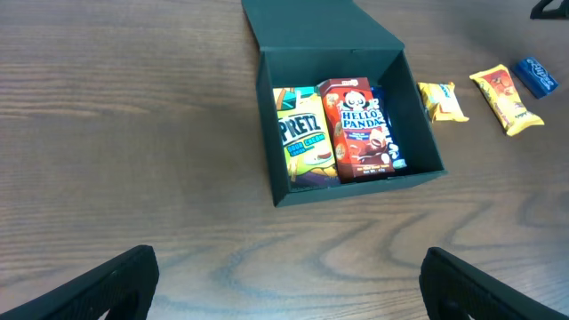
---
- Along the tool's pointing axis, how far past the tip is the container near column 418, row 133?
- 28.8 cm
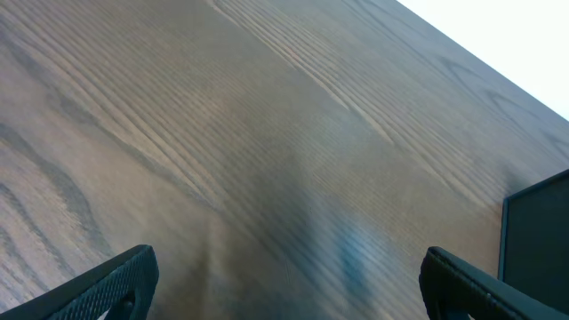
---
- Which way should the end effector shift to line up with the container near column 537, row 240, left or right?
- right
